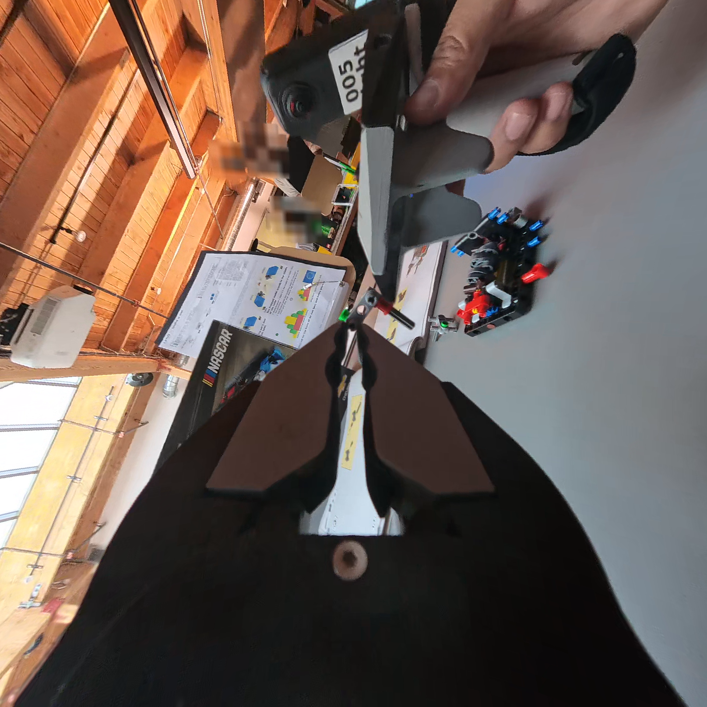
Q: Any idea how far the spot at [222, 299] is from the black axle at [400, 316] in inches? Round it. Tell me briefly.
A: Roughly 26 inches.
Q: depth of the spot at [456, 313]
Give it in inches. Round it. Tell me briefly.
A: I'd say 12 inches.
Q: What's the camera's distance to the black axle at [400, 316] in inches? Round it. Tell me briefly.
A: About 6 inches from the camera.
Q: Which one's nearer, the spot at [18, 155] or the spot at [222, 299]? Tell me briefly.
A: That's the spot at [222, 299].
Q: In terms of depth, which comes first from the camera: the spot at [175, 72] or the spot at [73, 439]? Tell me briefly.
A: Going with the spot at [175, 72].
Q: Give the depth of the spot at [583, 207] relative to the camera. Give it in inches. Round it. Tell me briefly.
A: It's 8 inches away.
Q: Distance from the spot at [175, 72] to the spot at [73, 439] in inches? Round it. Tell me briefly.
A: Somewhere around 229 inches.
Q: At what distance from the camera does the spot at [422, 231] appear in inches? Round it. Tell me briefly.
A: I'd estimate 7 inches.
